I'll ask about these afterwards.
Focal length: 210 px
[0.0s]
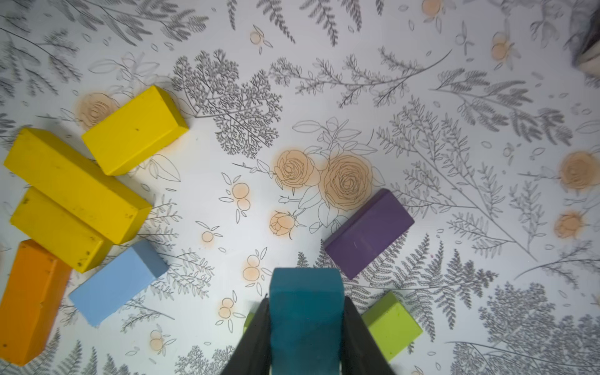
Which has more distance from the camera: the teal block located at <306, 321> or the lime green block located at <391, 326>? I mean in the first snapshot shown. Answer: lime green block
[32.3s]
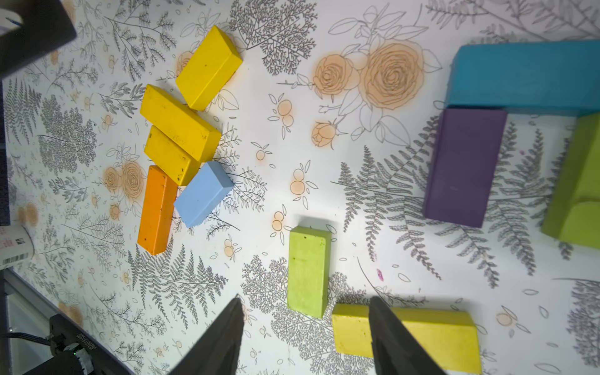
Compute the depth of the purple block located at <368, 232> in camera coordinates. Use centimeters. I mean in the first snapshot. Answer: 14.7
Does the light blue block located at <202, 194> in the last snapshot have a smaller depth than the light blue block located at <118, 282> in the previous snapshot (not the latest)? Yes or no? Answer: no
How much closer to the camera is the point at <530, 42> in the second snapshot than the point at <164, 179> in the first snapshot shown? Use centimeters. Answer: 4.3
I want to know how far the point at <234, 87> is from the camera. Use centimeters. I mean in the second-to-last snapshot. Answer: 15.2
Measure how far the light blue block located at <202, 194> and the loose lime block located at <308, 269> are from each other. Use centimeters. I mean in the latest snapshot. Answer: 11.4
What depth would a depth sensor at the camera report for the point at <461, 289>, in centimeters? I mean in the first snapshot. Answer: 16.5
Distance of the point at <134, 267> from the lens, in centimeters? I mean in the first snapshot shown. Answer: 14.8
